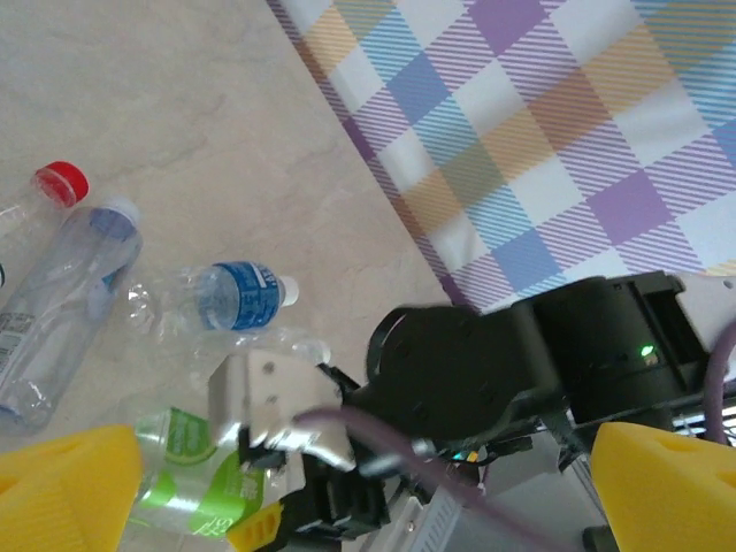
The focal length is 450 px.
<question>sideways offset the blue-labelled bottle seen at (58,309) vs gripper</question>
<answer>About 8 inches left.</answer>
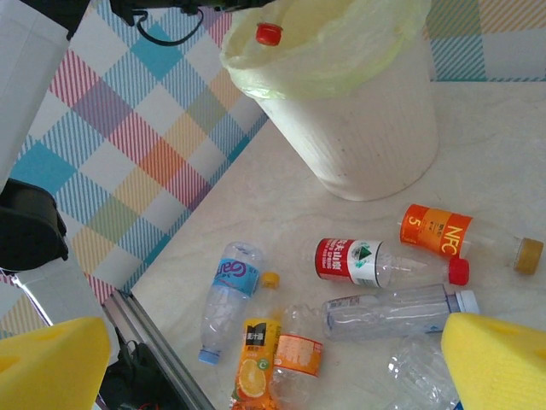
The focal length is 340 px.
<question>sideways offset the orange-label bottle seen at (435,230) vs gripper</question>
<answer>About 8 inches right.</answer>
